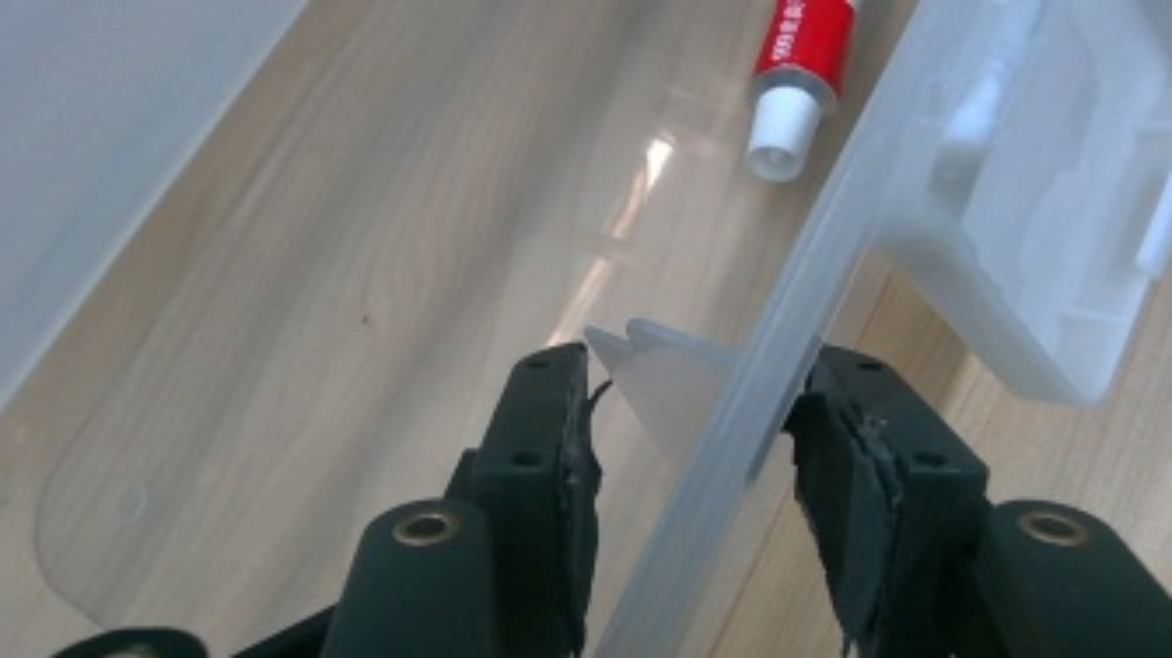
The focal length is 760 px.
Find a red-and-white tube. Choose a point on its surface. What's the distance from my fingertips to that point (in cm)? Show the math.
Where the fingertips would meet: at (711, 434), depth ≈ 11.2 cm
Red-and-white tube: at (806, 43), depth ≈ 17.1 cm
Ahead = object depth - fingertip depth = 17.1 - 11.2 = 5.9 cm
Right of the fingertips ≈ 2.7 cm
Down from the fingertips ≈ -8.7 cm
Distance = √(ahead² + right² + down²) = √(5.9² + 2.7² + (-8.7)²) = 10.9 cm
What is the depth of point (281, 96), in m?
0.227
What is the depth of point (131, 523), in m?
0.193
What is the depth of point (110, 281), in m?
0.217
